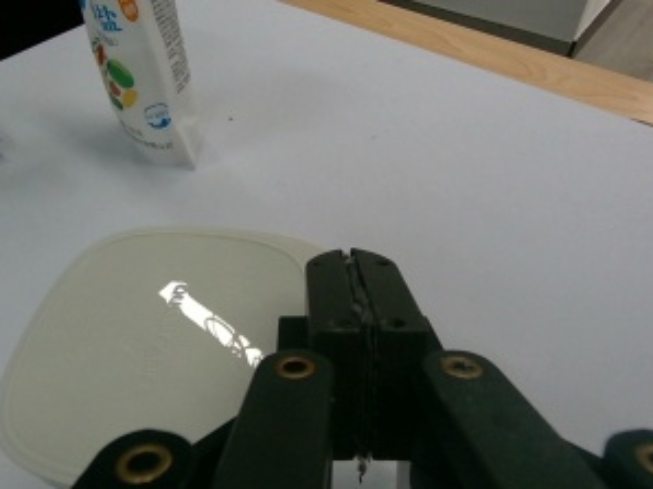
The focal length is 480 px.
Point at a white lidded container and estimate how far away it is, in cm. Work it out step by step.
Pixel: (161, 338)
Opposite edges: (53, 483), (223, 230)
Apparent span = √((223 − 53)² + (483 − 230)²) = 305 px
Actual span ≈ 15.8 cm
Depth = focal length × actual span ÷ apparent span = 480 × 15.8 ÷ 305 = 24.9 cm
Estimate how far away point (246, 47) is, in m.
0.443
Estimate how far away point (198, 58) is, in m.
0.433
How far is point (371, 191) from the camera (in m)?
0.313
